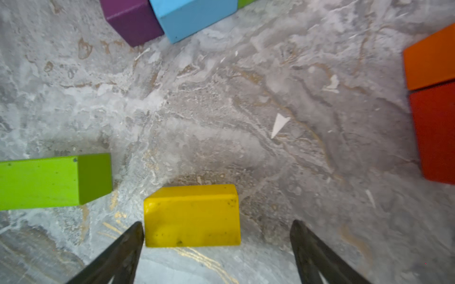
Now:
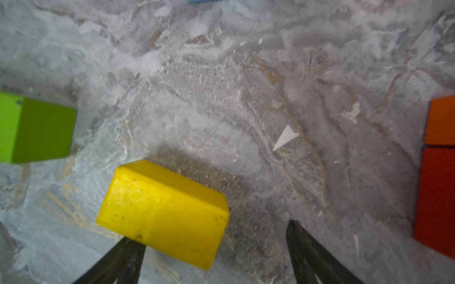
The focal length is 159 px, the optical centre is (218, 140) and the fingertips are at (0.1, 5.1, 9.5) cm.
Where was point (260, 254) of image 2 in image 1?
[284, 228]
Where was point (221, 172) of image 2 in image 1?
[233, 168]
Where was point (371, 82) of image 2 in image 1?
[341, 54]
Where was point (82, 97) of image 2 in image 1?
[111, 142]
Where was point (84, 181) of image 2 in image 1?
[128, 207]
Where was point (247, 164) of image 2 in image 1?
[252, 156]
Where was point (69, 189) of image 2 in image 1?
[119, 216]
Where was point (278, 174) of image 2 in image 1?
[281, 156]
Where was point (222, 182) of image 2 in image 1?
[236, 177]
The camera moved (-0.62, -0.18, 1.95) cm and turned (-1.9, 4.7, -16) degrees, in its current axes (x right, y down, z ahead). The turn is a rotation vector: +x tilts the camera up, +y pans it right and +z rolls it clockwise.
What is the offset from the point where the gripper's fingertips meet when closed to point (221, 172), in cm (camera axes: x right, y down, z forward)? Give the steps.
Same point in image 1: (233, 168)
Lens distortion: small
Without the rotation = (233, 168) rotated by (1.9, -4.7, 16) degrees = (213, 164)
Shift in x = 213 - 221 = -8 px, too small to triangulate
Depth by eye ≈ 10.4 cm
Right of the camera ≈ 0.2 cm
Down from the camera ≈ 1.9 cm
From the fingertips = (right, down, depth) - fingertips = (0.2, 1.9, 10.4) - (0.1, 5.1, 9.5) = (0.1, -3.2, 0.9) cm
If I closed now, would that point be between the fingertips? no
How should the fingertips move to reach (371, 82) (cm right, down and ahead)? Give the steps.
Same point in image 1: (341, 54)
Lens distortion: small
Without the rotation = (341, 54) rotated by (1.9, -4.7, 16) degrees = (341, 87)
Shift in x = 341 - 371 = -30 px
Pixels from centre = 341 - 218 = 123 px
Depth = (focal length · move right - pixels from centre · move ahead) / shift = (159 · (-0.62) - 123 · 1.95) / (-30) = (-98.58 - 239.85) / (-30) = -338.43 / (-30) = 11.3 cm
Right of the camera ≈ 10.9 cm
Down from the camera ≈ -3.8 cm
From the fingertips = (right, down, depth) - fingertips = (10.9, -3.8, 11.3) - (0.1, 5.1, 9.5) = (10.8, -8.9, 1.8) cm
If I closed now, would that point be between the fingertips? no
